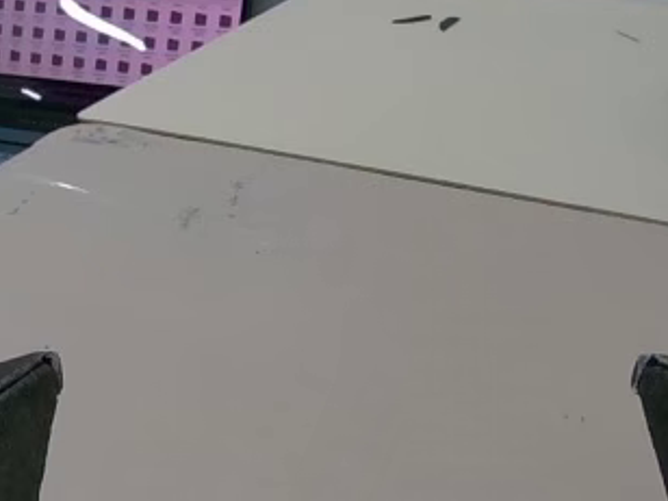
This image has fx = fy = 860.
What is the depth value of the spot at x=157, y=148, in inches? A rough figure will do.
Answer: roughly 14 inches
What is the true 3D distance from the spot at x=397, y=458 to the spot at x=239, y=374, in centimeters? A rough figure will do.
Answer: roughly 5 centimeters
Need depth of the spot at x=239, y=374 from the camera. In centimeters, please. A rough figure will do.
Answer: roughly 21 centimeters
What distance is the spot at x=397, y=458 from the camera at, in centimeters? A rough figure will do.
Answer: roughly 19 centimeters
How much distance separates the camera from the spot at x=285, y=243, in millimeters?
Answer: roughly 284 millimeters
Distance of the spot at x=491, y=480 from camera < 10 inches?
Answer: yes
